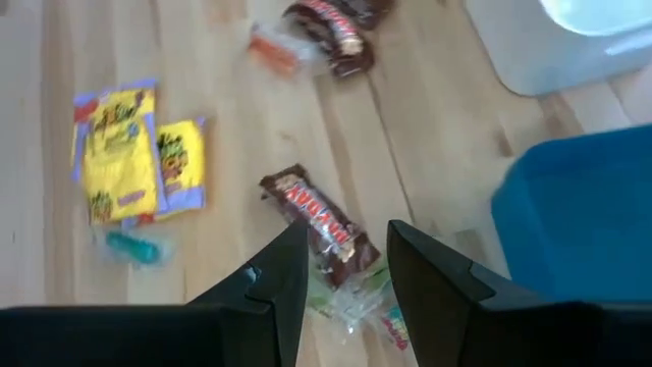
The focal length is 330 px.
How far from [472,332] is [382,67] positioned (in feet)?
0.824

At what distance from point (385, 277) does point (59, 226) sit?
0.876 ft

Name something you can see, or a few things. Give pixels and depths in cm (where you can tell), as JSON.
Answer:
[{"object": "dark brown-red bar", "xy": [321, 226], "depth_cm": 22.7}, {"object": "crinkled clear-wrapped sweet", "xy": [350, 299]}]

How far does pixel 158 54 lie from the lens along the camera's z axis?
30.9cm

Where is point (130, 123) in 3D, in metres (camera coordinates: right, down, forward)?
(-0.156, -0.046, 0.265)

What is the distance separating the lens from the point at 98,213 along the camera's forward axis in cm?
26.2

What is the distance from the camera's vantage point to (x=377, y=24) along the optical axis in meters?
0.290

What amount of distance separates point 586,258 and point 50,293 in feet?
1.294

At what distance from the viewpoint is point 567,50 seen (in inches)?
7.66

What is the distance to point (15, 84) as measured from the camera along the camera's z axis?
31.9cm

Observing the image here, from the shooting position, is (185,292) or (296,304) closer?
(296,304)

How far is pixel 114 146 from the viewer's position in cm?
26.5

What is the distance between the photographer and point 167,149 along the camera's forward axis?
0.265 meters

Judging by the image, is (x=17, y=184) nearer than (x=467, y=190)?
No

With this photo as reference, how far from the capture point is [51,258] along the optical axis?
265 millimetres

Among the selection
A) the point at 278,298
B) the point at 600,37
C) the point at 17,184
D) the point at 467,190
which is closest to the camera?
the point at 278,298

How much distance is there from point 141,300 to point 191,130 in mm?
136

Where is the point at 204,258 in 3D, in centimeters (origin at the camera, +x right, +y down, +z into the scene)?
(-9.2, 5.8, 25.2)
